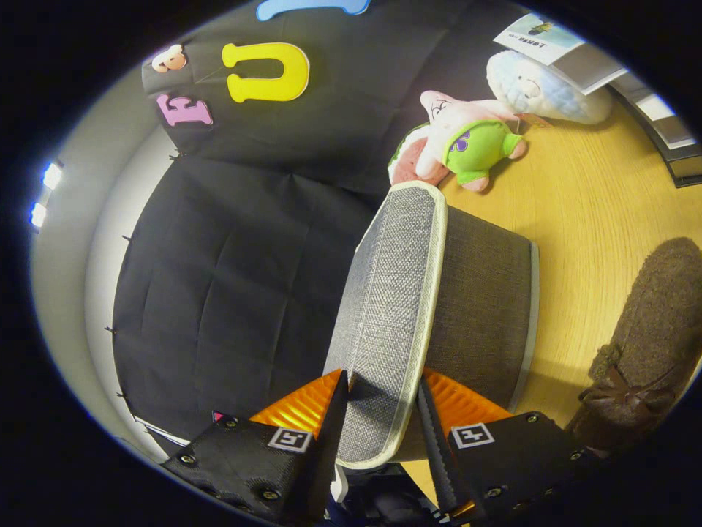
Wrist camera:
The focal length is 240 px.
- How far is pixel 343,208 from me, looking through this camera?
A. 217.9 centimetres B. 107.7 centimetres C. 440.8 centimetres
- B. 107.7 centimetres
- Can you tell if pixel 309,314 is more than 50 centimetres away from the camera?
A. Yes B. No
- A. Yes
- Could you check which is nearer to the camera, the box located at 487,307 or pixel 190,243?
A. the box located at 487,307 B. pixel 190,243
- A. the box located at 487,307
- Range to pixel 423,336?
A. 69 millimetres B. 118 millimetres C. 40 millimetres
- B. 118 millimetres
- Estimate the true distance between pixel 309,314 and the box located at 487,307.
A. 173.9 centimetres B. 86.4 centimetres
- B. 86.4 centimetres
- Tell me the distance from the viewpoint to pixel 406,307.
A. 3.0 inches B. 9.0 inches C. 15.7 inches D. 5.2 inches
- D. 5.2 inches
